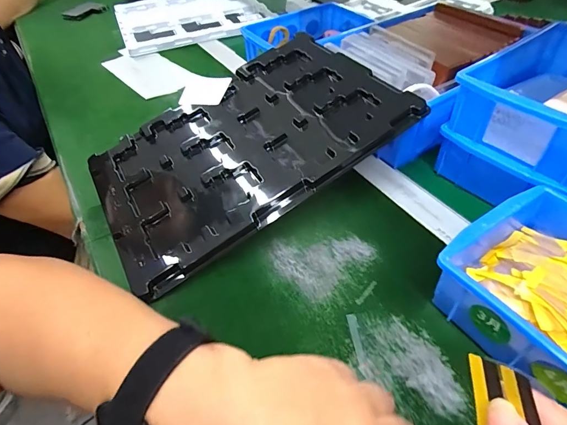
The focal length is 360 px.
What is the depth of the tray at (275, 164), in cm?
40.8
